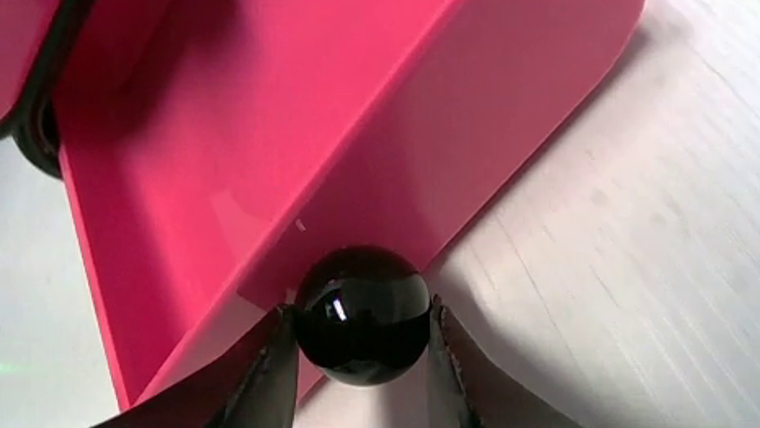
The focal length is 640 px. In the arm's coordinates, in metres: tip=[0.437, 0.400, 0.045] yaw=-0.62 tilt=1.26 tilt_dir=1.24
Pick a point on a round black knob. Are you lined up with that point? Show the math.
Round black knob: pixel (362, 304)
Spot straight below the gripper: (365, 319)
Error right in the picture ≈ 0.016 m
Error up in the picture ≈ -0.001 m
Picture right, in the arm's axes = (cos(yaw), sin(yaw)) = (cos(-0.62), sin(-0.62)) = (0.814, -0.581)
Picture up, in the arm's axes = (-sin(yaw), cos(yaw)) = (0.581, 0.814)
Move = error right × picture right + error up × picture up = 0.016 × (0.814, -0.581) + (-0.001) × (0.581, 0.814) = (0.012, -0.010) m
Target = tip + move = (0.437, 0.400) + (0.012, -0.010) = (0.449, 0.390) m
Distance to move = √(0.012² + (-0.010)²) = 0.016 m
Lined up (within 0.02 m)? 0.016 < 0.02, so yes
